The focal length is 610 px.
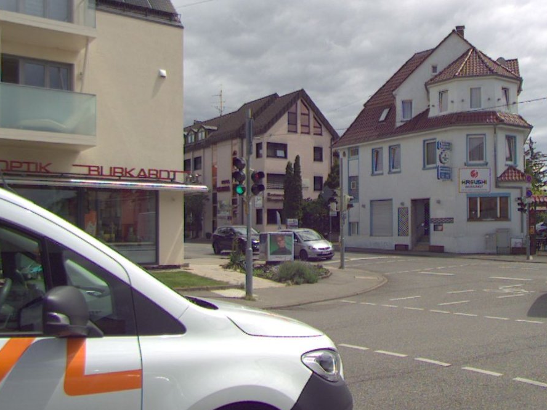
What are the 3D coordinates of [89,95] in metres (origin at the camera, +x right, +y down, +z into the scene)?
(-4.82, -2.78, 16.37)

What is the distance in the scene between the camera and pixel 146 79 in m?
18.8

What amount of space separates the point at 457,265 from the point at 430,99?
18.1 m

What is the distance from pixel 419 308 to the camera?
1163 centimetres

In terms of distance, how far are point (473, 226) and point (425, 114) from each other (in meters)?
7.50

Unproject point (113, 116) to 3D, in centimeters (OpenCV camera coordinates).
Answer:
(-466, -248, 1815)

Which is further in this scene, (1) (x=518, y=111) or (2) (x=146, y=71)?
(1) (x=518, y=111)

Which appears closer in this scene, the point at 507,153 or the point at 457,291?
the point at 457,291

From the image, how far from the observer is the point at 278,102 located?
58.5 meters

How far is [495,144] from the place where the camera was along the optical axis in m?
34.9

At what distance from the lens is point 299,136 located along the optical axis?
5922 centimetres

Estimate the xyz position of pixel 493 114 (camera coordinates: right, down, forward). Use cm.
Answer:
(1285, -508, 3469)

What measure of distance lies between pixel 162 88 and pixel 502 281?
1148cm

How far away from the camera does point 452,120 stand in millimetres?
35239

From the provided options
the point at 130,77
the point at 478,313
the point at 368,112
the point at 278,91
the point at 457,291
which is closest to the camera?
the point at 478,313

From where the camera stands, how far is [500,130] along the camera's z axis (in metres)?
35.1

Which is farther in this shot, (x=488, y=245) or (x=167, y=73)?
(x=488, y=245)

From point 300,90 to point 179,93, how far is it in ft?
134

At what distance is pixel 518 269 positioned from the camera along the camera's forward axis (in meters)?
19.4

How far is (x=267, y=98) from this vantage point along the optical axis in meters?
61.9

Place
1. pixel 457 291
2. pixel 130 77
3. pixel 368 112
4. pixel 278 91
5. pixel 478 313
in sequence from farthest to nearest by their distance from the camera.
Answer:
pixel 278 91 → pixel 368 112 → pixel 130 77 → pixel 457 291 → pixel 478 313

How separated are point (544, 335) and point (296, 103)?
52.2 metres

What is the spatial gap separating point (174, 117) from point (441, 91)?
899 inches
